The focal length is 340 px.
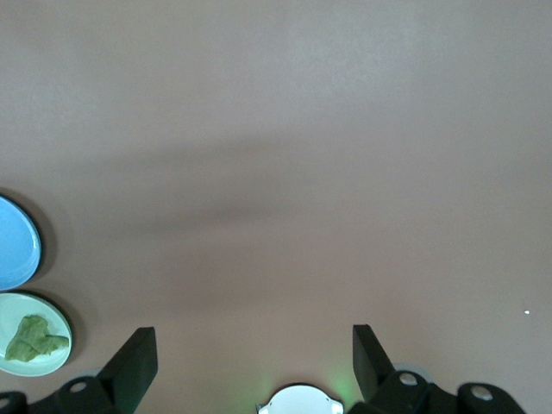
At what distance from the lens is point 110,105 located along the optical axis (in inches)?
21.69

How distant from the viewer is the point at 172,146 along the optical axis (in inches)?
22.48

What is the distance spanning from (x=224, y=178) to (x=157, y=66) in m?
0.209

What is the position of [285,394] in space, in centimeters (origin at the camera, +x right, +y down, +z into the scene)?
(1.7, 39.9, 71.0)

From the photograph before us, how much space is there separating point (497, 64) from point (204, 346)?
74.4 centimetres

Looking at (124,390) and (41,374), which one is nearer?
(124,390)

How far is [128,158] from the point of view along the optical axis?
1.897ft

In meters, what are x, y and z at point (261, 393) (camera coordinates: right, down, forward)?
(-0.036, 0.413, 0.739)

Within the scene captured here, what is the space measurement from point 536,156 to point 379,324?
0.420 metres

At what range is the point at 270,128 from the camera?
56.1cm

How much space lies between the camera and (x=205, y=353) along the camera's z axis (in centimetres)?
70.5

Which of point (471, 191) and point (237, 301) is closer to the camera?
point (471, 191)

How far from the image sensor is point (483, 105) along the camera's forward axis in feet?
1.790

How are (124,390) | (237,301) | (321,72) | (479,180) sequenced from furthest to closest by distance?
(237,301) → (479,180) → (321,72) → (124,390)

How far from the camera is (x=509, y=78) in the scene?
1.747 ft

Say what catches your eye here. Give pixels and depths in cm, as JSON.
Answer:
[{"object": "mint plate", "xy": [46, 366], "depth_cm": 68.3}, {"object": "empty blue plate", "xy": [13, 243], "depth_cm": 61.1}, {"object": "green lettuce", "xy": [33, 338], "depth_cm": 66.8}]

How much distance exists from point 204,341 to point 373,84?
590 millimetres

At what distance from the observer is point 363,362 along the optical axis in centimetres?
13.2
